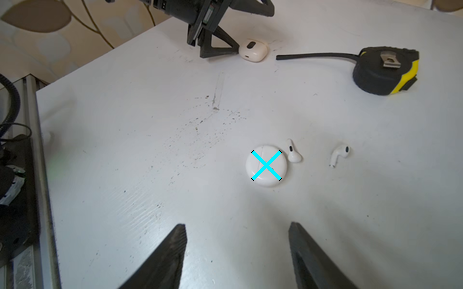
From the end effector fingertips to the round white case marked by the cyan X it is 10.5 centimeters.
